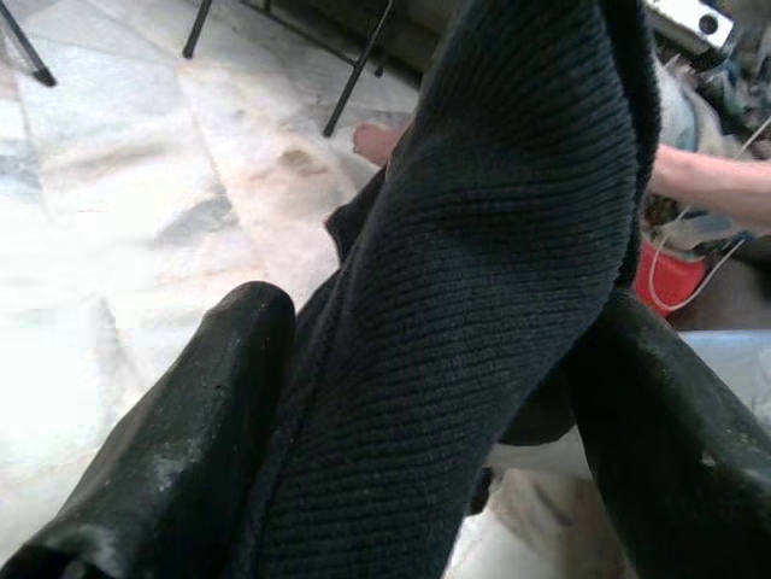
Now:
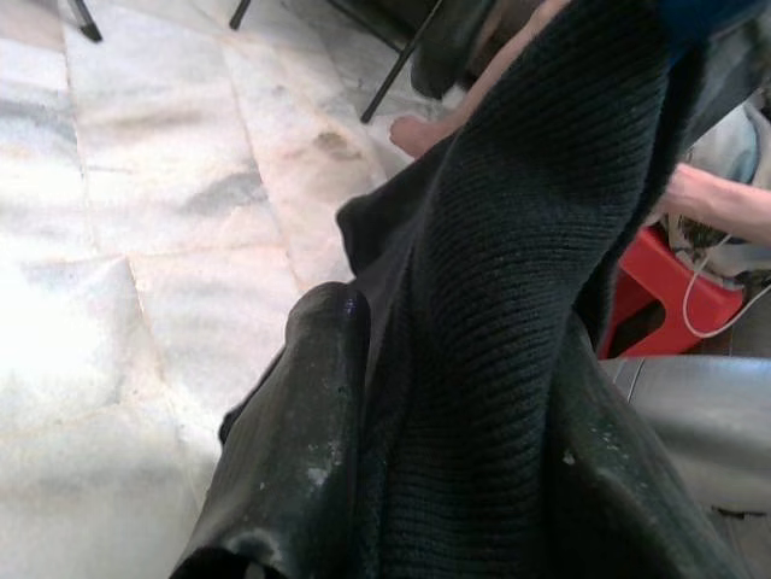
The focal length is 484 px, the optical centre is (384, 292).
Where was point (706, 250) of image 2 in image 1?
[661, 227]
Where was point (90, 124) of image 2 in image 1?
[54, 169]
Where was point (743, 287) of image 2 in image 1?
[704, 258]
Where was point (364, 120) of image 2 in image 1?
[326, 134]
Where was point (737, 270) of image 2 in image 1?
[694, 243]
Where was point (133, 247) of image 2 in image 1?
[107, 285]
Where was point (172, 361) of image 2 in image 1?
hidden
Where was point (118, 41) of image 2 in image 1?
[73, 83]
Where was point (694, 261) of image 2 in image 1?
[653, 239]
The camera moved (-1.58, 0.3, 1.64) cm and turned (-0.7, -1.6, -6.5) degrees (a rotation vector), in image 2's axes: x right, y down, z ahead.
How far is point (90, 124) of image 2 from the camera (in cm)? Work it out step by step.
Same point in image 1: (54, 169)
Lens distortion: small
Corrected for the turn = (54, 169) rotated by (0.7, 1.6, 6.5) degrees = (88, 130)
Parallax in y = 130 - 124 = 6 px, too small to triangulate
Depth ≈ 85.0 cm
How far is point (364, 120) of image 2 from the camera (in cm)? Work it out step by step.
Same point in image 1: (326, 134)
Lens distortion: small
Corrected for the turn = (326, 134) rotated by (0.7, 1.6, 6.5) degrees = (358, 123)
Parallax in x = 358 - 364 = -6 px, too small to triangulate
Depth ≈ 120.7 cm
